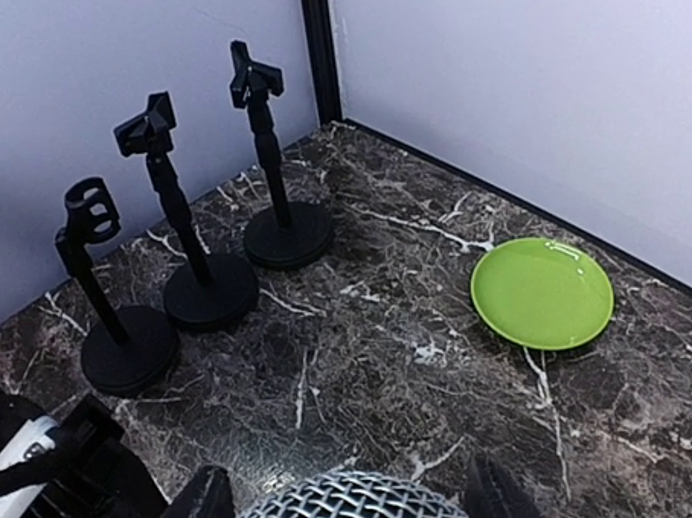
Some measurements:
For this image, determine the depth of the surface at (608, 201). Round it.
56 cm.

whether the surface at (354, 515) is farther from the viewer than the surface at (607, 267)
Nope.

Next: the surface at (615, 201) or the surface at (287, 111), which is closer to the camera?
The surface at (615, 201).

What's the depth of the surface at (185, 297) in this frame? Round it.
55 cm.

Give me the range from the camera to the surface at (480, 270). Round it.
54 cm.

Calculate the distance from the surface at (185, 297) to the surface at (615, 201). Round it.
50 cm.

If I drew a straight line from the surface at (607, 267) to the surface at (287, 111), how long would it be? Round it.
54 cm.

